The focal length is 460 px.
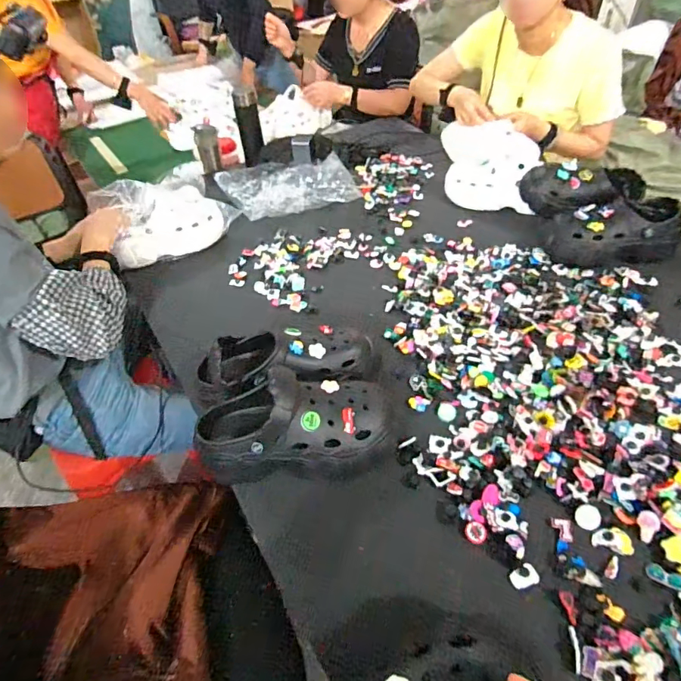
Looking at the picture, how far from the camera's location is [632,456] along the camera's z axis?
0.60 m

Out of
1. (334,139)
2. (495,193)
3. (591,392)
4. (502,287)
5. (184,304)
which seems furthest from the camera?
(334,139)

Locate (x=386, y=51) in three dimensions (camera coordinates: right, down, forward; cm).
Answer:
(17.2, -108.6, 172.0)

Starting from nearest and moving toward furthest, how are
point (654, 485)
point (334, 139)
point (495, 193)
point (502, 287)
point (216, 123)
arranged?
1. point (654, 485)
2. point (502, 287)
3. point (495, 193)
4. point (334, 139)
5. point (216, 123)

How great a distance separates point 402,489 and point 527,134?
38.05 inches

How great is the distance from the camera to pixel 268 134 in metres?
1.73

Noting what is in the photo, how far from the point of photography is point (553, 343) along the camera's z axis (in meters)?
0.72

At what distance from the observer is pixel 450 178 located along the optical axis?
42.80 inches

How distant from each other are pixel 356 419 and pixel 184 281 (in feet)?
1.83

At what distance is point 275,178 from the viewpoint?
1.23 metres

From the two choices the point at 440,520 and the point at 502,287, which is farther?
the point at 502,287

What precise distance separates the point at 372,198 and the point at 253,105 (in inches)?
16.44

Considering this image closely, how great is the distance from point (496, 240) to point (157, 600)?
3.163ft

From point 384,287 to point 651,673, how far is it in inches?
26.07

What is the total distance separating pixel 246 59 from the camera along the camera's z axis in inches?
82.44

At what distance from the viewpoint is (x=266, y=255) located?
1009 millimetres

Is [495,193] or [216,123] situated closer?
[495,193]

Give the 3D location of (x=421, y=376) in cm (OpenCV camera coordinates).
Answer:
(12.7, 5.7, 72.3)

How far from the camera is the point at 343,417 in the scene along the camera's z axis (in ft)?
1.95

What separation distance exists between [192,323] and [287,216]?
409mm

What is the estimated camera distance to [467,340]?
771 millimetres

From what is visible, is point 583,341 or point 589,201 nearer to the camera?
point 583,341

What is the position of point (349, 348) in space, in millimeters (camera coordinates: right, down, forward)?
(13, 12, 696)
